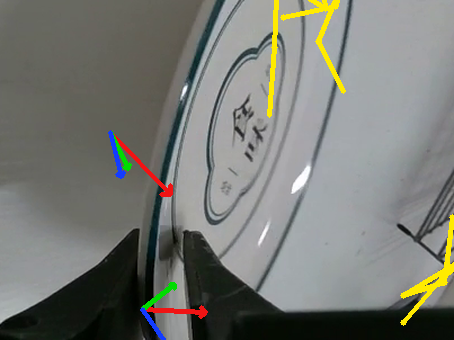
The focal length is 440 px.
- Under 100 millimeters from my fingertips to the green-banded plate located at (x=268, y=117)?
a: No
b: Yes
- b
